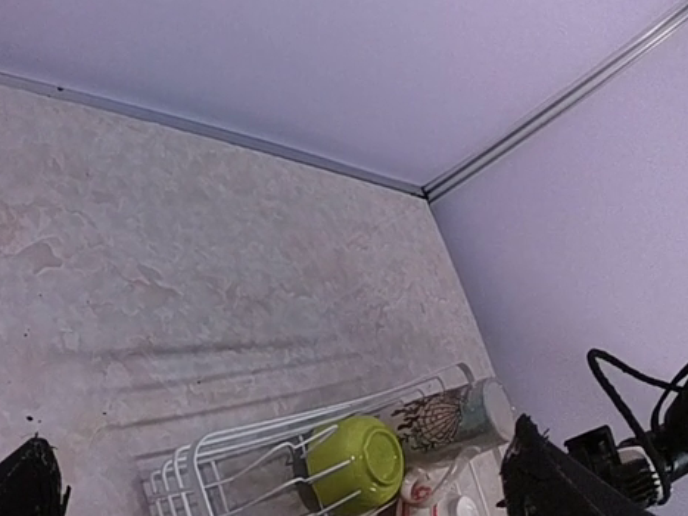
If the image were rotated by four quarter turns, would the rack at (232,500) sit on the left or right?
left
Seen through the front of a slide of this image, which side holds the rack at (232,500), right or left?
left
